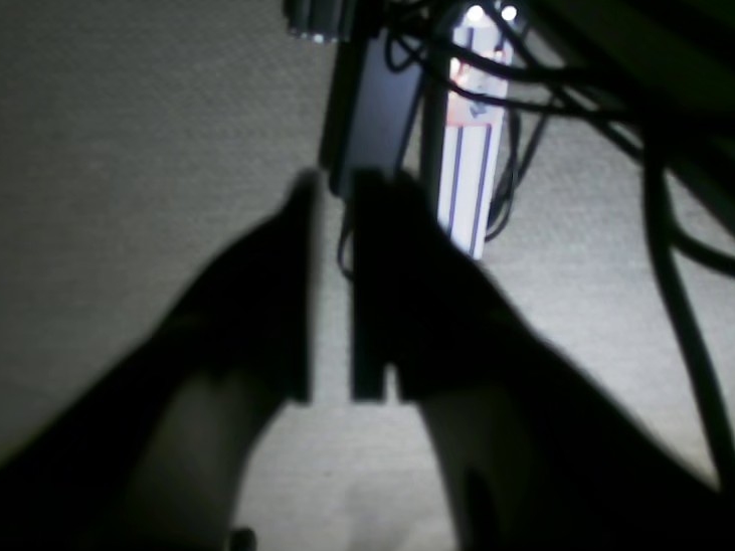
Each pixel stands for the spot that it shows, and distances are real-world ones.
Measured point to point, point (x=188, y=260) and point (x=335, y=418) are 0.369 m apart.
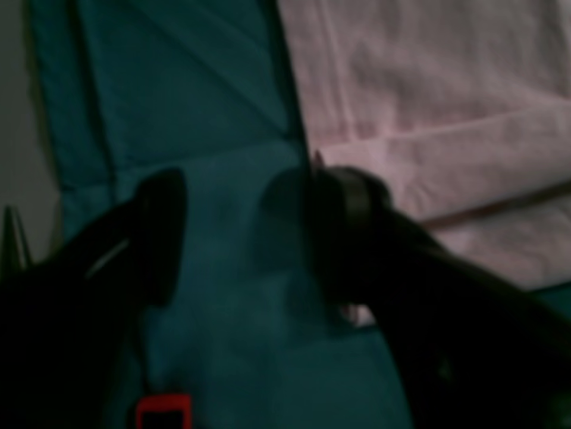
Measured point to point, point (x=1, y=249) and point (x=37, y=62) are 0.108 m apart.
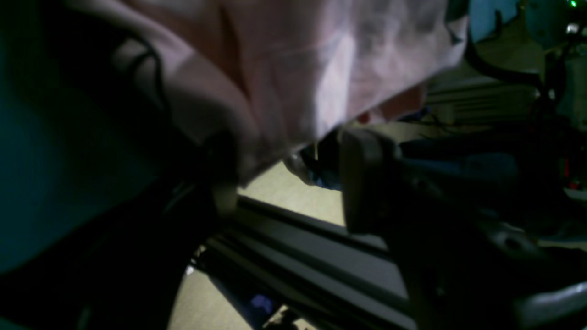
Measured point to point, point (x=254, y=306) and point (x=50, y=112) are 0.233 m apart.
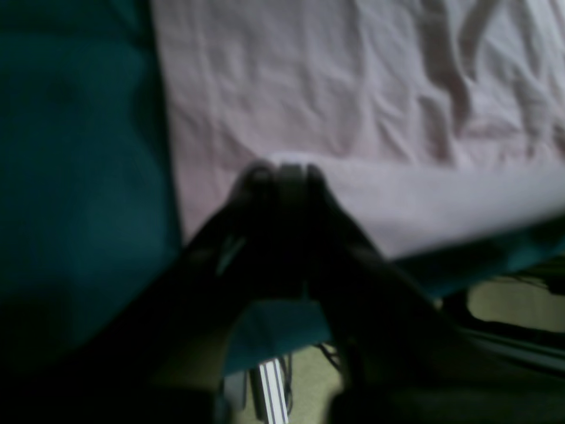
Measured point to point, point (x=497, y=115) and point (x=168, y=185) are 0.301 m apart.
